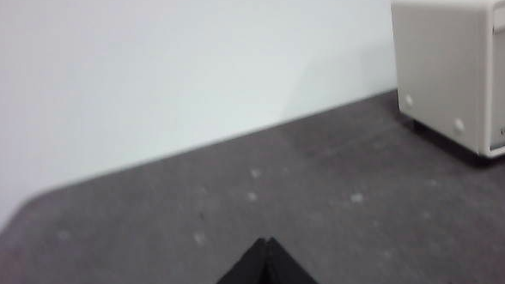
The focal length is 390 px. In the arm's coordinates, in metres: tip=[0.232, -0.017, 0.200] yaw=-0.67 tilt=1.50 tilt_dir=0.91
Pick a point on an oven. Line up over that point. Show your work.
Oven: pixel (453, 61)
Spot straight below the gripper: below the image
Offset right in the image ≈ 0.216 m
Offset up in the image ≈ 0.374 m
Image right, in the arm's axes = (cos(yaw), sin(yaw)) = (cos(-0.67), sin(-0.67)) = (0.784, -0.621)
Image up, in the arm's axes = (-sin(yaw), cos(yaw)) = (0.621, 0.784)
Move = offset right · image right + offset up · image up = 0.216 · (0.784, -0.621) + 0.374 · (0.621, 0.784) = (0.402, 0.159) m
Target = tip + move = (0.232, -0.017) + (0.402, 0.159) = (0.634, 0.142) m
Length of the move = √(0.402² + 0.159²) = 0.432 m
Lined up to begin with (within 0.02 m)? 0.432 ≥ 0.02, so no
